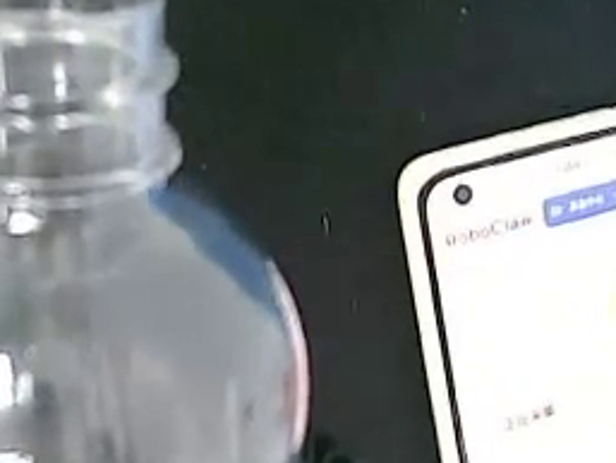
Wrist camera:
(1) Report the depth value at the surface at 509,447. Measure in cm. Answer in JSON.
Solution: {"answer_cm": 26.6}
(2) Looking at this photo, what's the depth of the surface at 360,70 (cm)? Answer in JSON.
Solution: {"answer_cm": 24.7}
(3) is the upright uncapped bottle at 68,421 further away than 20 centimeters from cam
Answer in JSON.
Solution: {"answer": false}
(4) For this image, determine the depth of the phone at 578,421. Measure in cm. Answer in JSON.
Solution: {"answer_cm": 27.4}
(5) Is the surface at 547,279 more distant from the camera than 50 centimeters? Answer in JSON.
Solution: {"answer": false}
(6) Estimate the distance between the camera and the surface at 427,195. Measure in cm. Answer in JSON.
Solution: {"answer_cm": 25.4}
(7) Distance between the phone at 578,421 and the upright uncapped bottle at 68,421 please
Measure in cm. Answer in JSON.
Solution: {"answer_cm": 20.2}
